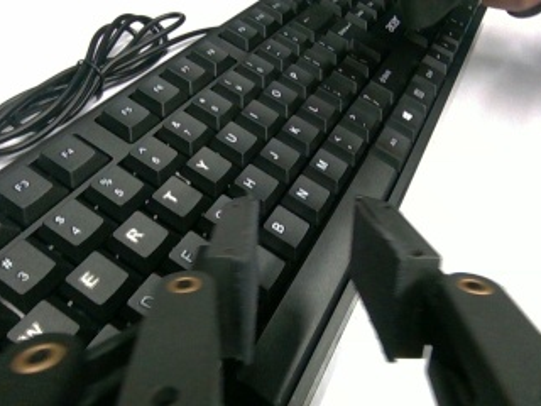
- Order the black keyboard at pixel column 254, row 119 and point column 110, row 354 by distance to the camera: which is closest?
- point column 110, row 354
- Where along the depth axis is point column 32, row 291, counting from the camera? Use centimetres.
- ~10.6 centimetres
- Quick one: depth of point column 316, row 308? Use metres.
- ~0.123 metres
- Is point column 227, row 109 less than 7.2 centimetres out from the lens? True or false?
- false
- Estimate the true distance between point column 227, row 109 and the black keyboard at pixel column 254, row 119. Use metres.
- ~0.013 metres
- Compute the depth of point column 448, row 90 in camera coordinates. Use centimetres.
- ~21.9 centimetres
